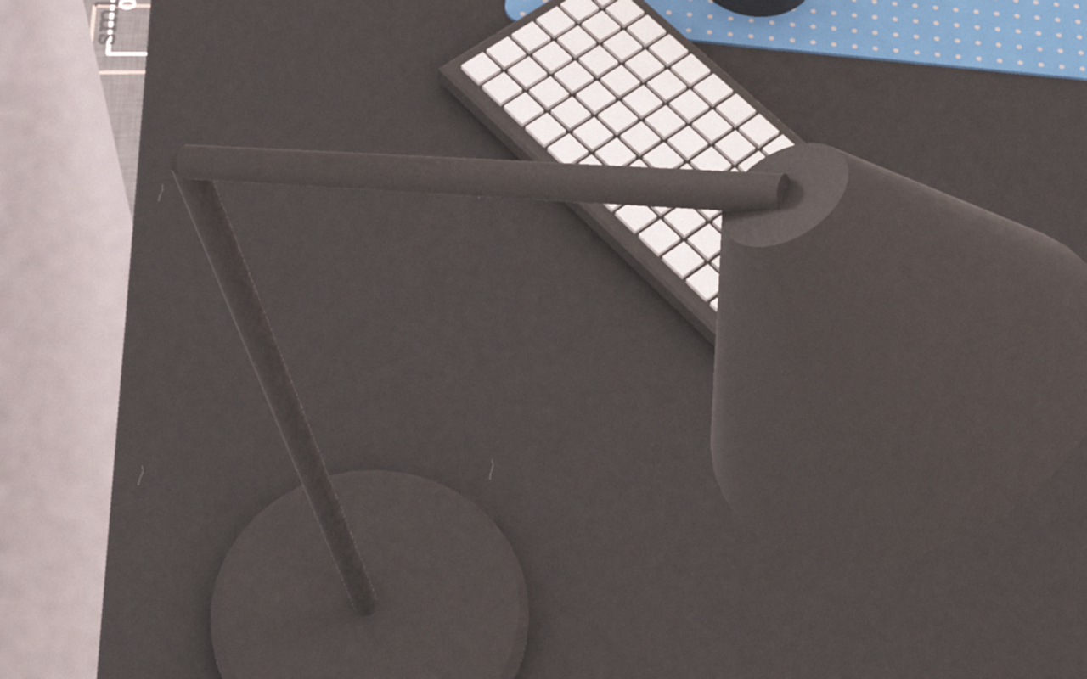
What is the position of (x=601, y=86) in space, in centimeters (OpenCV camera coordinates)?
(3.3, -14.6, 108.3)

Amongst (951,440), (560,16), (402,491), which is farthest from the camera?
(560,16)

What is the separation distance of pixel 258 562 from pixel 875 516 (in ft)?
1.427

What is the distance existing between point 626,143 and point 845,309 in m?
0.542

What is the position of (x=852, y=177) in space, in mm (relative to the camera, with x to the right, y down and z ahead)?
(88, -46, 535)

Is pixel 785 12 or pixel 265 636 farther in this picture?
pixel 785 12

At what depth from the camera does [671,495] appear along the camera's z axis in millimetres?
967

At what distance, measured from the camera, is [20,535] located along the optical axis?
4.350 ft

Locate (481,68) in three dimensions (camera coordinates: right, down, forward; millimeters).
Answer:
(-35, -156, 1085)

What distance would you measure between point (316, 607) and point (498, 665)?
3.61 inches

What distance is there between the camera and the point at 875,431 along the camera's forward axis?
21.38 inches

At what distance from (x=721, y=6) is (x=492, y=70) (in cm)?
15.6

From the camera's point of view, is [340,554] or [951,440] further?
[340,554]

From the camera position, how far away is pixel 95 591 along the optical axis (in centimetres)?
164.1

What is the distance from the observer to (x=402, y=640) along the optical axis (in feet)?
2.942

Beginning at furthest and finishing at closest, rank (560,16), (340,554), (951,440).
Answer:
1. (560,16)
2. (340,554)
3. (951,440)

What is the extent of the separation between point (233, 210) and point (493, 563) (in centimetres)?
26.5

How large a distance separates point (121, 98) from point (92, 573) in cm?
62.4

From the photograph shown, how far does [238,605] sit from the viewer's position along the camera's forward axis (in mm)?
902

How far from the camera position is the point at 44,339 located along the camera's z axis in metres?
1.423

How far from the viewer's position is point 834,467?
1.813ft

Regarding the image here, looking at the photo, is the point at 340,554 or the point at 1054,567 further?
the point at 1054,567

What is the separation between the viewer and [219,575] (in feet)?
2.998
